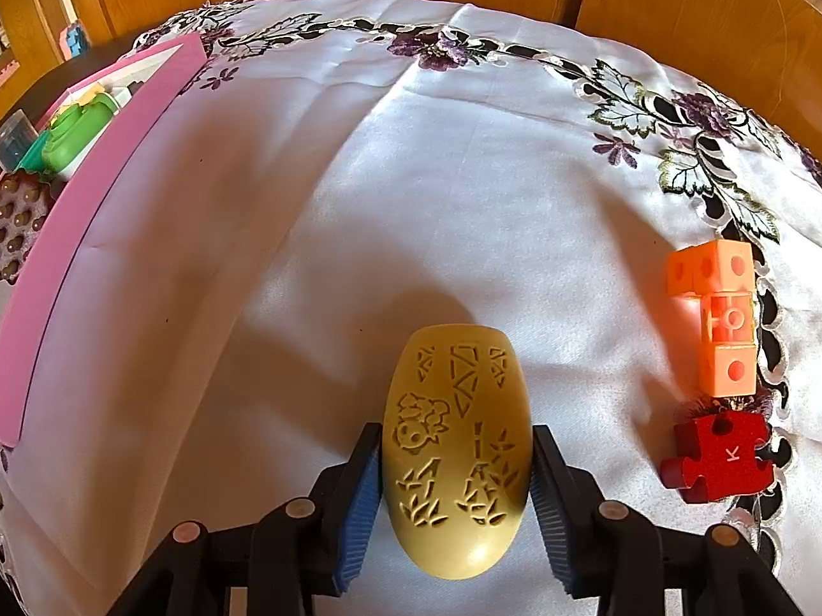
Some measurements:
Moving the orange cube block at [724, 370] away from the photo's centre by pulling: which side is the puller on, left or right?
right
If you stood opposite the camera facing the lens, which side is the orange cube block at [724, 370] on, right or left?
left
